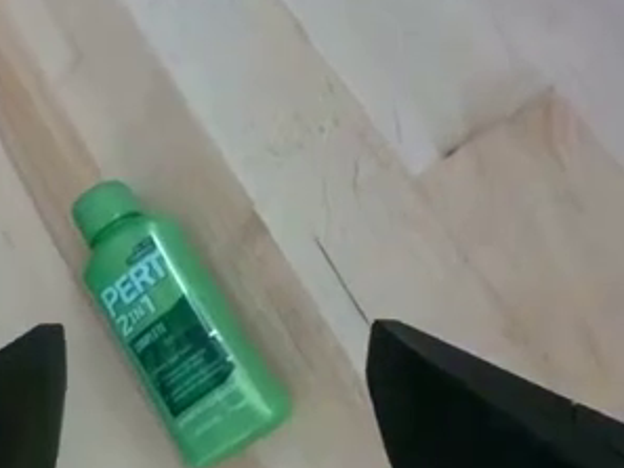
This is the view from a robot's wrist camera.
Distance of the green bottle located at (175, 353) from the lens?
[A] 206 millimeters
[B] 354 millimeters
[A]
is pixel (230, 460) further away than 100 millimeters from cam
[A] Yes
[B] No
[A]
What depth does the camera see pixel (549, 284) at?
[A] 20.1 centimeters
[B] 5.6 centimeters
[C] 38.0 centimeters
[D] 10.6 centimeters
[A]
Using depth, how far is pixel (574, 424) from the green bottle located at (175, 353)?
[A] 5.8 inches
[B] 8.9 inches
[A]
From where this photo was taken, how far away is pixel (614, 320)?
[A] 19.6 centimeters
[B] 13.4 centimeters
[A]
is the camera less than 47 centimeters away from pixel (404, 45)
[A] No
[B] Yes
[B]
